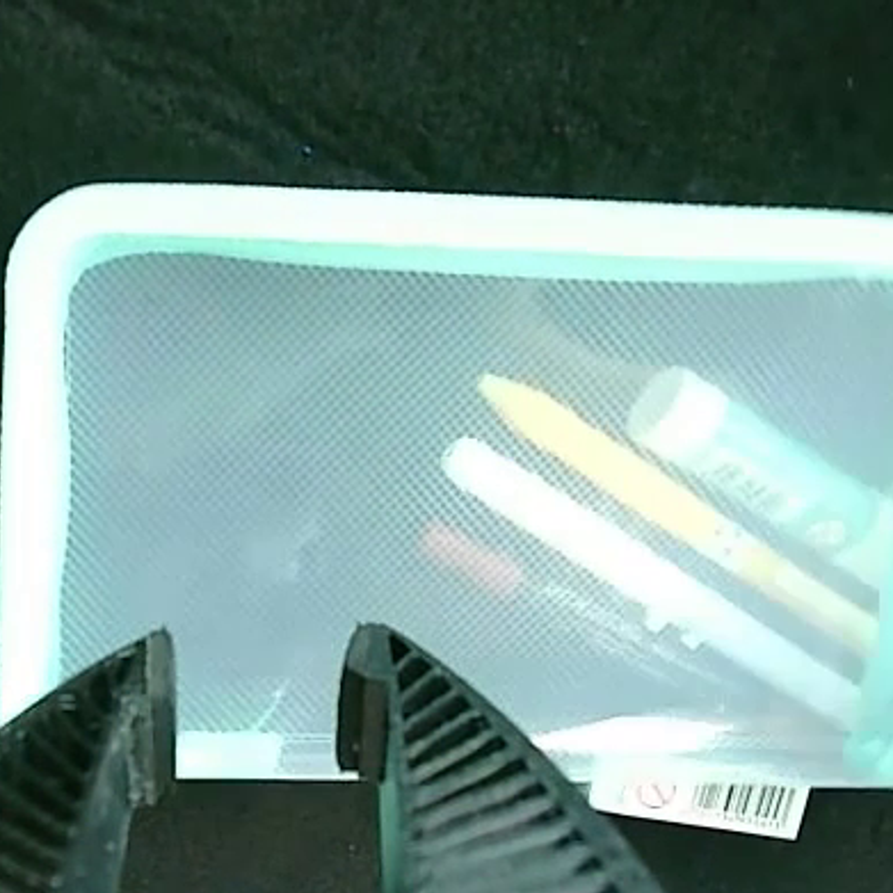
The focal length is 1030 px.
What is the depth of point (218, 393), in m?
0.23
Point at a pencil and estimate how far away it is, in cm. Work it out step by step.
Location: (535, 416)
Opposite edges: (480, 380), (876, 639)
Span in the image = √((876 - 480)² + (639 - 380)²) = 473 px
True span ≈ 10.3 cm
Distance = focal length × true span / span in the image = 1030 × 10.3 / 473 = 22.4 cm
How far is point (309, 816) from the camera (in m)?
0.25
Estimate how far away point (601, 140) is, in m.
0.25
